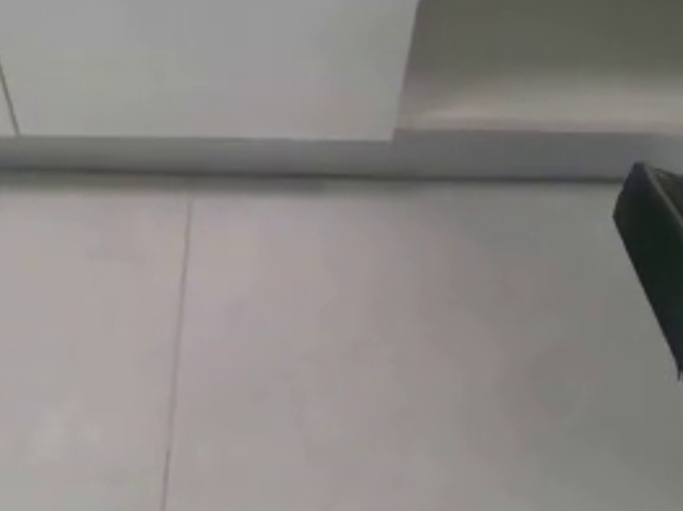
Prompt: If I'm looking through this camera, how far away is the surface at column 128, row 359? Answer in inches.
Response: 32.4 inches

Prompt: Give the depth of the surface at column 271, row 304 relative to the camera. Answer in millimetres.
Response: 880 millimetres

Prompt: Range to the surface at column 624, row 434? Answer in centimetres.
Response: 84.0 centimetres

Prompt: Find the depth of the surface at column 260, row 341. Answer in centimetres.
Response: 85.3 centimetres

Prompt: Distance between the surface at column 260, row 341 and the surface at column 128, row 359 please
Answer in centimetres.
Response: 13.3 centimetres

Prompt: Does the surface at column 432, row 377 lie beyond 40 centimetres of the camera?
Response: yes

